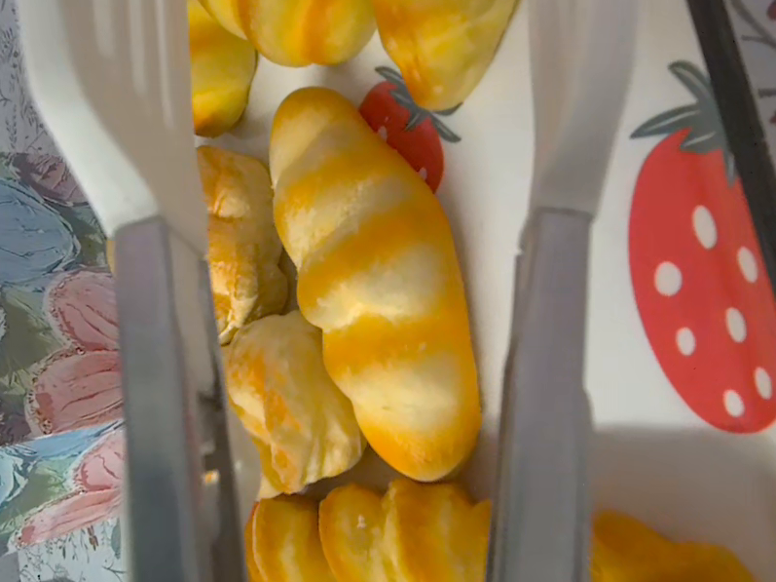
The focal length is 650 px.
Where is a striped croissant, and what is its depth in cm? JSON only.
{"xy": [375, 283], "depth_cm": 19.5}
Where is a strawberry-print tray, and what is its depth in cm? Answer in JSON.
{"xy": [664, 485], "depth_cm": 16.8}
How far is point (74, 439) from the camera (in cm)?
32.7
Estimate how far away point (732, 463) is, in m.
0.15
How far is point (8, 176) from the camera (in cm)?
42.5
